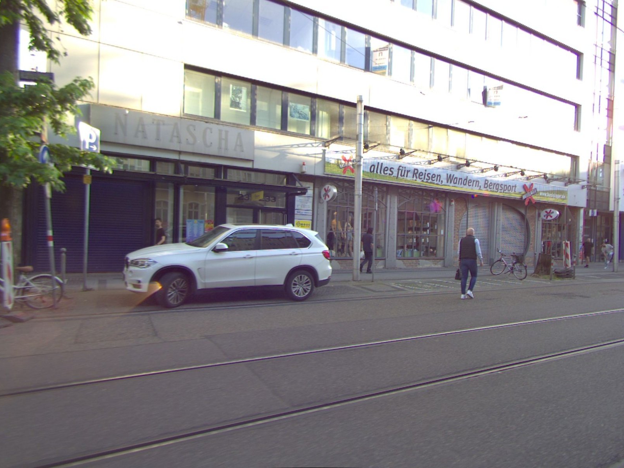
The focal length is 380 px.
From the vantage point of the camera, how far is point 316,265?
30.9 feet

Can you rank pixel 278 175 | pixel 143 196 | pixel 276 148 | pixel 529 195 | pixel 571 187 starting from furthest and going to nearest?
pixel 571 187
pixel 529 195
pixel 278 175
pixel 276 148
pixel 143 196

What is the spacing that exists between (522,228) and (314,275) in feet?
58.4

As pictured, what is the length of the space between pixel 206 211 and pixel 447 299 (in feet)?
31.9

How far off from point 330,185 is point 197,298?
7.80 m

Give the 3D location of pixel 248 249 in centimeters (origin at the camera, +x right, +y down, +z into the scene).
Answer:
(-142, 33, 862)

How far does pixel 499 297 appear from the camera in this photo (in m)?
9.53

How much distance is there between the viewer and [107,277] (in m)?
10.7

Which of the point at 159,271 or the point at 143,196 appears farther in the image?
the point at 143,196

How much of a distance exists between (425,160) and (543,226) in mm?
10960

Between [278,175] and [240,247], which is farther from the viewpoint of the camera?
[278,175]

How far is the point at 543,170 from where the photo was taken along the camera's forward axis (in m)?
20.4

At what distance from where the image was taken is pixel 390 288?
11.0 m

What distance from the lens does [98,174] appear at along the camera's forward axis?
39.2ft

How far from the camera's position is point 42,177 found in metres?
6.45

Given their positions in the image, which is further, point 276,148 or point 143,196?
point 276,148

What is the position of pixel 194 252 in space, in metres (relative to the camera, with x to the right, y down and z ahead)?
(-2.47, 0.38, 8.09)

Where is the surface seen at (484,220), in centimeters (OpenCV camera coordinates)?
(956, -71, 2104)

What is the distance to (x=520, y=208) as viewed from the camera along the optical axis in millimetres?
22144

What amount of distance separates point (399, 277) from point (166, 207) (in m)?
8.19

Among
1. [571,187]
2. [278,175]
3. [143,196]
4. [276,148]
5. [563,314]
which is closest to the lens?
[563,314]

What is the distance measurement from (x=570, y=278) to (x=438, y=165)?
23.3 feet

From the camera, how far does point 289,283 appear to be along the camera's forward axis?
915cm
